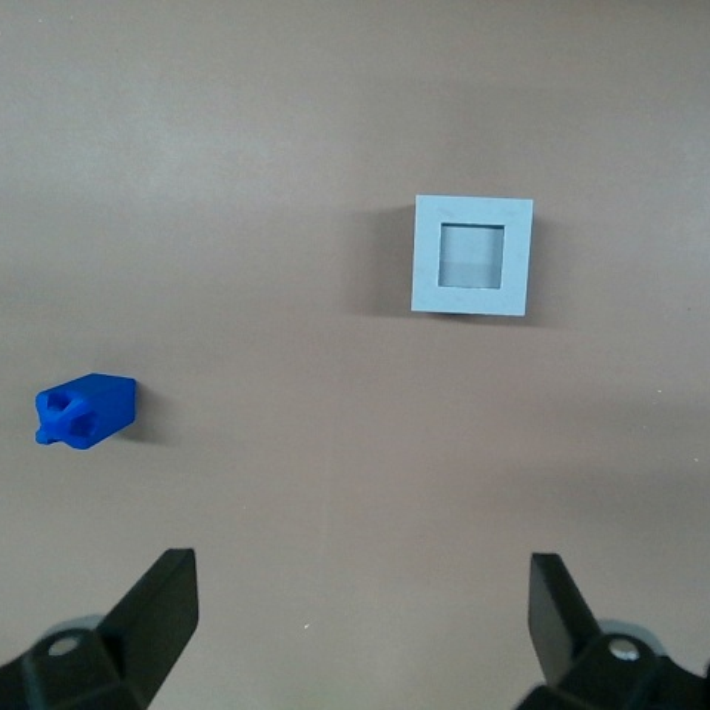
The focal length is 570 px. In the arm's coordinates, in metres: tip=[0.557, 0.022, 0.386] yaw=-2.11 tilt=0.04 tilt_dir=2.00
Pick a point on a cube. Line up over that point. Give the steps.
Cube: pixel (472, 256)
Where the gripper would land: (410, 345)
Offset right in the image ≈ 0.053 m
Offset up in the image ≈ 0.082 m
Image right, in the arm's axes = (cos(yaw), sin(yaw)) = (cos(-2.11), sin(-2.11)) = (-0.513, -0.858)
Image up, in the arm's axes = (-sin(yaw), cos(yaw)) = (0.858, -0.513)
Move = offset right × image right + offset up × image up = 0.053 × (-0.513, -0.858) + 0.082 × (0.858, -0.513) = (0.043, -0.088) m
Target = tip + move = (0.557, 0.022) + (0.043, -0.088) = (0.600, -0.066) m
Length of the move = √(0.043² + (-0.088)²) = 0.098 m
Lined up already (within 0.02 m)? 0.098 ≥ 0.02, so no
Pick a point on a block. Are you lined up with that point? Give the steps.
Block: pixel (85, 410)
Where the gripper would land: (410, 345)
Offset right in the image ≈ -0.273 m
Offset up in the image ≈ -0.041 m
Image right, in the arm's axes = (cos(yaw), sin(yaw)) = (cos(-2.11), sin(-2.11)) = (-0.513, -0.858)
Image up, in the arm's axes = (-sin(yaw), cos(yaw)) = (0.858, -0.513)
Move = offset right × image right + offset up × image up = -0.273 × (-0.513, -0.858) + (-0.041) × (0.858, -0.513) = (0.105, 0.255) m
Target = tip + move = (0.557, 0.022) + (0.105, 0.255) = (0.662, 0.277) m
Length of the move = √(0.105² + 0.255²) = 0.276 m
Lined up (within 0.02 m)? 0.276 ≥ 0.02, so no
